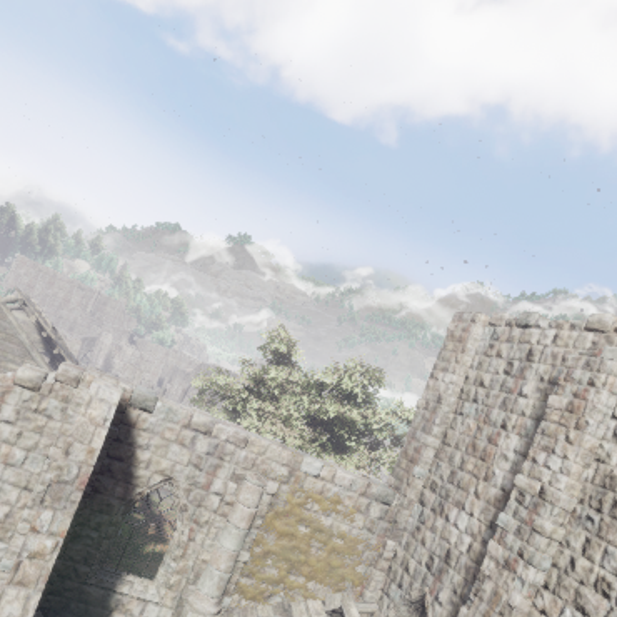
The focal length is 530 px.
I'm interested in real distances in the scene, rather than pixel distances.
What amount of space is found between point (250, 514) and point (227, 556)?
1.26 metres

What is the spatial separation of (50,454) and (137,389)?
2.62 meters

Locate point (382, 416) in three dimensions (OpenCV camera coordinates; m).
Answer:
(3.16, 4.86, 23.50)

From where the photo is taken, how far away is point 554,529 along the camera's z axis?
11.3 metres

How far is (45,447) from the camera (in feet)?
41.5

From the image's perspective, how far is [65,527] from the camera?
10134mm

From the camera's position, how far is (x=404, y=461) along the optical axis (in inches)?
662

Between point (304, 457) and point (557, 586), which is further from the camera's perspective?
point (304, 457)

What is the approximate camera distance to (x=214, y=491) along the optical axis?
1412 cm

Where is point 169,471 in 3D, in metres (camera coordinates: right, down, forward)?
(-3.76, 4.41, 13.70)

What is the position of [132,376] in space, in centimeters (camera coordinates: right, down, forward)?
(-1625, 641, 4730)

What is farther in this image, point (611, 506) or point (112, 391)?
point (112, 391)

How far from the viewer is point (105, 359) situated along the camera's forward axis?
198ft

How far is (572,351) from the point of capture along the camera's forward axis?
1342 centimetres

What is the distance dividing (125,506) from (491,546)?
9058mm

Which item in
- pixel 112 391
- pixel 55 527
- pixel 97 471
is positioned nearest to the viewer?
pixel 55 527

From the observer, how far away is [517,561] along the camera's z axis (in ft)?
37.9

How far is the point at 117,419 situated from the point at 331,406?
11358 millimetres

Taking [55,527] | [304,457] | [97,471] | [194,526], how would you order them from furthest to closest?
[304,457], [194,526], [97,471], [55,527]

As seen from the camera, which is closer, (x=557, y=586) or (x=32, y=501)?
(x=557, y=586)

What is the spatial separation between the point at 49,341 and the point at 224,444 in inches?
689

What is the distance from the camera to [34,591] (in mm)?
9574

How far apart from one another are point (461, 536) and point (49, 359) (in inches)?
1017
